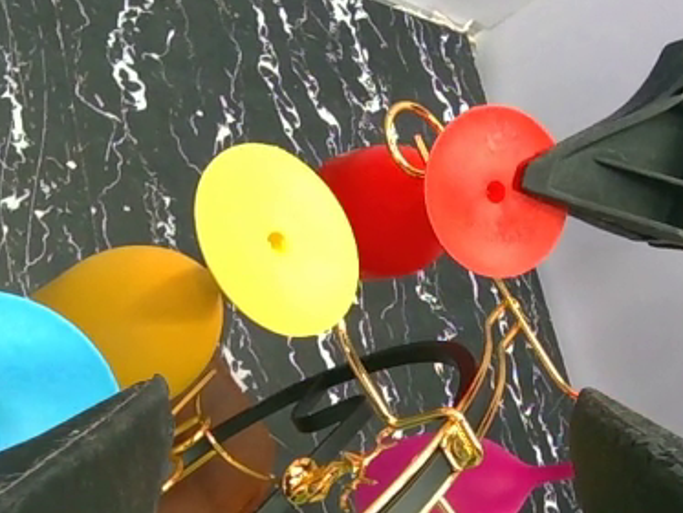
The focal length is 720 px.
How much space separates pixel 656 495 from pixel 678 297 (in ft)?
2.674

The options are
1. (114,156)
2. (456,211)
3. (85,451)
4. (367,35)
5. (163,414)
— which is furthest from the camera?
(367,35)

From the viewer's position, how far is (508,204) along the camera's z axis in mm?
316

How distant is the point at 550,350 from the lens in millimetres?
885

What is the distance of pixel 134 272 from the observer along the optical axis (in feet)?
1.004

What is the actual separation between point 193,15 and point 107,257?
41.4 centimetres

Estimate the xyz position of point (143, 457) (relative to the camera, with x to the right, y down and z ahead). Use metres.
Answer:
(-0.036, 0.037, 0.131)

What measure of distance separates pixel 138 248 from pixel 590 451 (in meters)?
0.238

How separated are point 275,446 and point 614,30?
2.282 ft

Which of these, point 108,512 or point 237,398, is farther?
point 237,398

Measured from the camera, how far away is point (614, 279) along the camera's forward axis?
2.915 feet

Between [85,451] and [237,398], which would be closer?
[85,451]

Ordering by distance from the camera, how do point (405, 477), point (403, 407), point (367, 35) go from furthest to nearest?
point (367, 35) > point (403, 407) > point (405, 477)

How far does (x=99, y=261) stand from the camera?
1.040 ft

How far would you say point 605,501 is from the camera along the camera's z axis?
0.119 meters

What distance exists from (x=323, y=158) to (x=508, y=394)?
0.333 m

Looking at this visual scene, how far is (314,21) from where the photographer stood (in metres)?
0.786

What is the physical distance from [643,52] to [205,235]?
81.0cm

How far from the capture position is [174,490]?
47.9 centimetres

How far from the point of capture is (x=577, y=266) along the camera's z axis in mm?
925

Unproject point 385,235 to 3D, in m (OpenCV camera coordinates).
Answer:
(0.024, -0.011, 0.389)

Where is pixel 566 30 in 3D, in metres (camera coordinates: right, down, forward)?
(0.302, -0.302, 0.965)

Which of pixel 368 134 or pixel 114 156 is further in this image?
pixel 368 134
